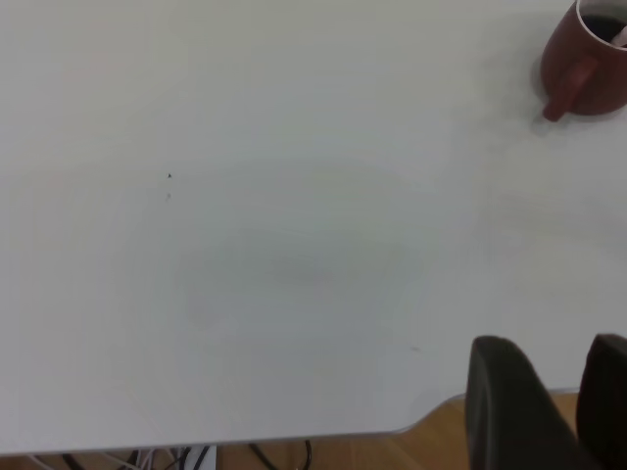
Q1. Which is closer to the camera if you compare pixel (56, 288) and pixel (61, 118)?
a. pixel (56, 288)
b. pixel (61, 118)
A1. a

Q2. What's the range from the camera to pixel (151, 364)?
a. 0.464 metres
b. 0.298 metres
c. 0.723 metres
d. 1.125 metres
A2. a

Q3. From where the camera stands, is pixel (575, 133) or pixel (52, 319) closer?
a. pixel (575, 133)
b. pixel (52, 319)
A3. b

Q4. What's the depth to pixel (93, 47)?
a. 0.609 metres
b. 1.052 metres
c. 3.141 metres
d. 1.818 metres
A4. a

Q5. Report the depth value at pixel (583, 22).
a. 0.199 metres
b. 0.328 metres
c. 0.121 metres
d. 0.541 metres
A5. d

